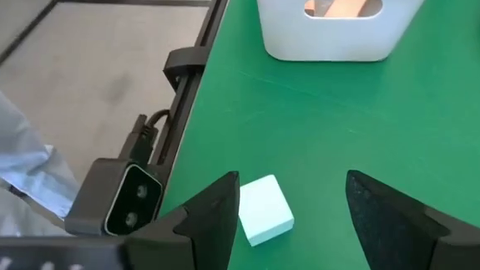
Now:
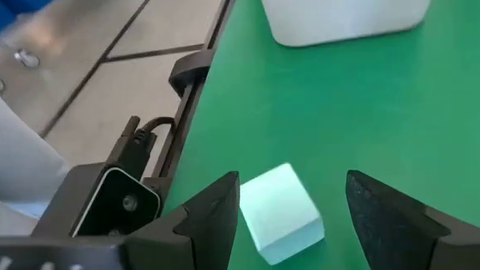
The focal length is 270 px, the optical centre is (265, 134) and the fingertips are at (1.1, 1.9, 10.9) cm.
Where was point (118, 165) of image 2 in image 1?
[135, 162]
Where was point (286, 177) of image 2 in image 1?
[270, 185]
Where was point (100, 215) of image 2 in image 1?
[122, 203]
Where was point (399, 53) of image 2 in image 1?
[367, 81]
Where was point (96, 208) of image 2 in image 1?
[120, 199]
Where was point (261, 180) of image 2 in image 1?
[252, 185]
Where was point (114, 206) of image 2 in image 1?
[131, 195]
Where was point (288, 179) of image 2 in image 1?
[273, 188]
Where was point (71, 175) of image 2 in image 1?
[95, 170]
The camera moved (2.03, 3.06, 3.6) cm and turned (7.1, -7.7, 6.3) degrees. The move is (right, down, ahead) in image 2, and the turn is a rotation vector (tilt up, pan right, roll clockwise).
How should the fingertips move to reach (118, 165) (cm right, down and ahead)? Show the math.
In image 1: (135, 162)
Lens distortion: small
Without the rotation = (135, 162) rotated by (-7.1, 7.7, -6.3) degrees = (180, 206)
Shift in x = 180 - 118 = 62 px
Pixels from centre = 180 - 265 = -85 px
Depth = (focal length · move right - pixels from centre · move ahead) / shift = (270 · 2.03 - (-85) · 3.6) / 62 = (548.1 - (-306)) / 62 = 854.1 / 62 = 13.8 cm
Right of the camera = (x - centre x) · depth / focal length = (118 - 265) · 13.8 / 270 = -7.5 cm
Down from the camera = (y - centre y) · depth / focal length = (165 - 134) · 13.8 / 270 = 1.6 cm
Offset = (right, down, depth) - fingertips = (-7.5, 1.6, 13.8) - (1.1, 1.9, 10.9) = (-8.6, -0.3, 2.9) cm
Between the fingers? no
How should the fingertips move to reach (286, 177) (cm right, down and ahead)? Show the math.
In image 1: (270, 185)
Lens distortion: small
Without the rotation = (270, 185) rotated by (-7.1, 7.7, -6.3) degrees = (315, 219)
Shift in y = 219 - 177 = 42 px
Pixels from centre = 219 - 134 = 85 px
Depth = (focal length · move down - pixels from centre · move ahead) / shift = (270 · 3.06 - 85 · 3.6) / 42 = (826.2 - 306) / 42 = 520.2 / 42 = 12.4 cm
Right of the camera = (x - centre x) · depth / focal length = (286 - 265) · 12.4 / 270 = 1.0 cm
Down from the camera = (y - centre y) · depth / focal length = (177 - 134) · 12.4 / 270 = 2.0 cm
Offset = (right, down, depth) - fingertips = (1.0, 2.0, 12.4) - (1.1, 1.9, 10.9) = (-0.1, 0.1, 1.5) cm
Between the fingers? maybe
